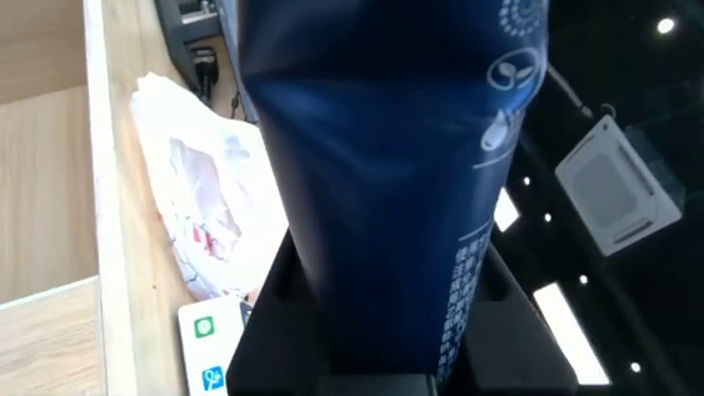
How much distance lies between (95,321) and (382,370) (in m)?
0.29

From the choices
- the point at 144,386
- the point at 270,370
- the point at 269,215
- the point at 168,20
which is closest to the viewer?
the point at 270,370

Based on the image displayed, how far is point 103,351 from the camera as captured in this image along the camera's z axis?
27.7 cm

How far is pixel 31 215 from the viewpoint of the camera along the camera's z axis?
0.86 metres

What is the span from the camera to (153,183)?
0.40m

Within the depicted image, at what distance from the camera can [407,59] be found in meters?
0.04

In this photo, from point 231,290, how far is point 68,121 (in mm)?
759

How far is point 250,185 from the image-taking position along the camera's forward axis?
27.07 inches

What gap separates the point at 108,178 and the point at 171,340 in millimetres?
148

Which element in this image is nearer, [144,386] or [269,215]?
[144,386]

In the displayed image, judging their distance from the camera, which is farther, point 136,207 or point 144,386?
point 136,207

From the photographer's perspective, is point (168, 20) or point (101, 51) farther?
point (168, 20)

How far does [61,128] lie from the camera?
3.127 feet

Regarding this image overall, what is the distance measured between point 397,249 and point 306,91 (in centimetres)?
2.4

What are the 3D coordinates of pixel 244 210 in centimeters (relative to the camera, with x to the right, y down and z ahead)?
(-17.9, 2.1, 68.6)

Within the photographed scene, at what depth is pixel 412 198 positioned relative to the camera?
0.168ft

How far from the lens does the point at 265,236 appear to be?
2.119 feet

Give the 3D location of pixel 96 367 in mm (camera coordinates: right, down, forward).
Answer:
(-169, 113, 272)

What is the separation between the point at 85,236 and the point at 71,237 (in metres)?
0.03

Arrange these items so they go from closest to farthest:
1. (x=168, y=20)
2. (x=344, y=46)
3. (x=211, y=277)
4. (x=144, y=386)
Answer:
(x=344, y=46) < (x=144, y=386) < (x=211, y=277) < (x=168, y=20)

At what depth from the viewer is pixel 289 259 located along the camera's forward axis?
0.09m

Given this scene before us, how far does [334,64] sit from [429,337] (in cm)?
4.4

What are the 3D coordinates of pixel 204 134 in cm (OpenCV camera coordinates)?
(-21.4, -9.3, 59.7)
